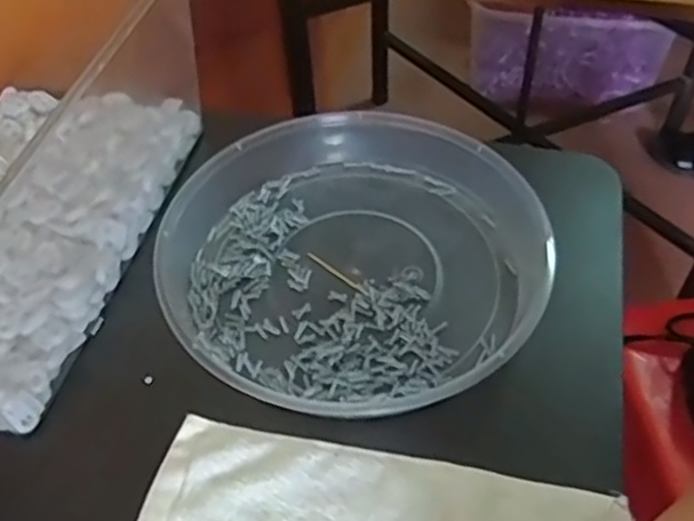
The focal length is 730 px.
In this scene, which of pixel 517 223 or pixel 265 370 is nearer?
pixel 265 370

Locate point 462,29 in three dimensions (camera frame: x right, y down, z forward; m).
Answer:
(0.287, -0.577, 1.823)

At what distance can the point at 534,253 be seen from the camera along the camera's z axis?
1.498 ft

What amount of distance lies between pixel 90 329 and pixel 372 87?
1.427m

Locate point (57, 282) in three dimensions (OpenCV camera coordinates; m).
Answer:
(-0.170, 0.013, 0.433)

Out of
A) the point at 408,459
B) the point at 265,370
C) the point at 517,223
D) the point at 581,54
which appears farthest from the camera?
the point at 581,54

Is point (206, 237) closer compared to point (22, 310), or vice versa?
point (22, 310)

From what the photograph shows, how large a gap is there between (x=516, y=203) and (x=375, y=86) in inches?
53.44

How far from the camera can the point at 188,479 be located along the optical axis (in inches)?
15.03

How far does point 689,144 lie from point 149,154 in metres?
1.415

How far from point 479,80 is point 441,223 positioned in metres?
1.406

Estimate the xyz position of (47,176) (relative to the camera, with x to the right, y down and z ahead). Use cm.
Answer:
(-20.5, -5.8, 50.3)

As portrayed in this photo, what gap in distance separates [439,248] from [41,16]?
1.293 feet

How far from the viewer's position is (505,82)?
1809mm

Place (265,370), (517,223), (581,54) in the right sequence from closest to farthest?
(265,370) < (517,223) < (581,54)

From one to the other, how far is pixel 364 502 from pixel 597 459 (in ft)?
0.637

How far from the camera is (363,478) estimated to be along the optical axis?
378 millimetres

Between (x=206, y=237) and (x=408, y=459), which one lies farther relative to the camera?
(x=206, y=237)

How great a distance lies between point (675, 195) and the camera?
5.033ft

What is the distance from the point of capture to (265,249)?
484 millimetres

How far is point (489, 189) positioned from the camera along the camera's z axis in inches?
19.52

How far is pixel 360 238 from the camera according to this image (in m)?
0.490

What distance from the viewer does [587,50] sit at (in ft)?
5.726
